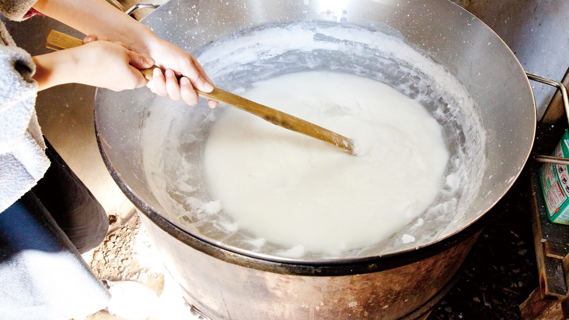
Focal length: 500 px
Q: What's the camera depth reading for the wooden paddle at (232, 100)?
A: Somewhere near 85.4 cm.
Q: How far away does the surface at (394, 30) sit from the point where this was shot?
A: Approximately 111.0 cm.
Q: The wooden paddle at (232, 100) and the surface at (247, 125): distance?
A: About 25.7 cm, straight-line.
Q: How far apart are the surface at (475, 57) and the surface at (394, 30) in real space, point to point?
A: Looks like 20.2 cm.
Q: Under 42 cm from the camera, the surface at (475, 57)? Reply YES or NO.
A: NO
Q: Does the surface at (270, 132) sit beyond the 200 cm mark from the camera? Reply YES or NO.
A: NO
